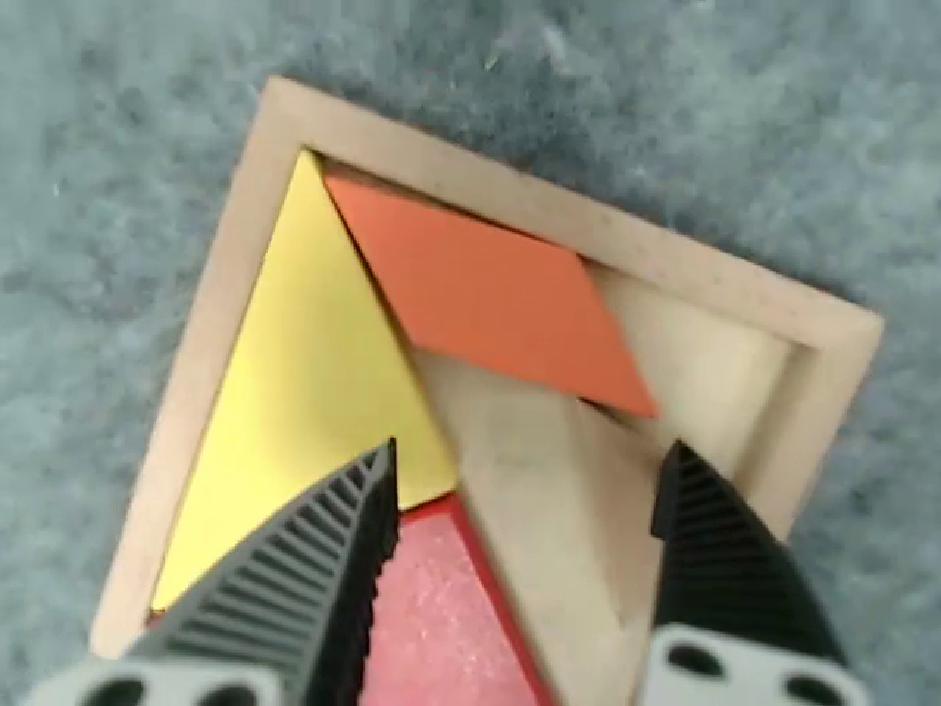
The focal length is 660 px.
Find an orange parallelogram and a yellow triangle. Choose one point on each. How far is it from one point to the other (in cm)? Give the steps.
Orange parallelogram: at (493, 294), depth ≈ 12.4 cm
Yellow triangle: at (302, 389), depth ≈ 12.9 cm
Difference across the image ≈ 4.1 cm
Depth difference = 12.9 − 12.4 = 0.5 cm
Straight-line distance = √(difference across the image² + depth difference²) = √(4.1² + 0.5²) = 4.1 cm
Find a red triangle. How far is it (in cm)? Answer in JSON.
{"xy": [428, 625], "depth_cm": 13.8}
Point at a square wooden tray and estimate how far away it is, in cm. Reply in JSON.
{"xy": [706, 287], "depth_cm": 12.3}
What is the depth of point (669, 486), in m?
0.109
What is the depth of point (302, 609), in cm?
8.3
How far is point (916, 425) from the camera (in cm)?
13.1
